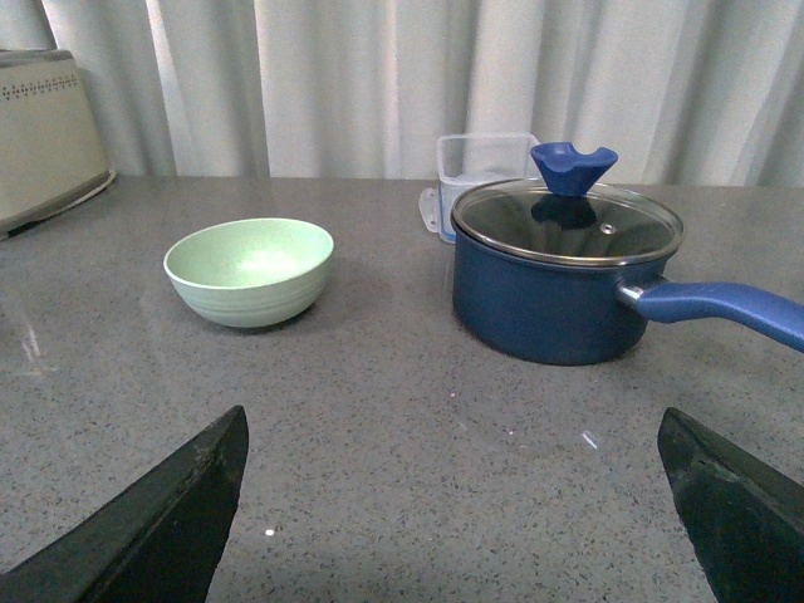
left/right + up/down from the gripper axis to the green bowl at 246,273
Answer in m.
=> Left 0.154 metres, down 0.136 metres.
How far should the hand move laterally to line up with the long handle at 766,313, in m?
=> Right 0.178 metres.
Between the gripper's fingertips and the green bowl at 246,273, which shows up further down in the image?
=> The gripper's fingertips.
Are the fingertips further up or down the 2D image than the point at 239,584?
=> Up.
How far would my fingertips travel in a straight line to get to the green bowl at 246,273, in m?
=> 0.399 metres.
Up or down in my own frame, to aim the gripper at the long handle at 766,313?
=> Down.
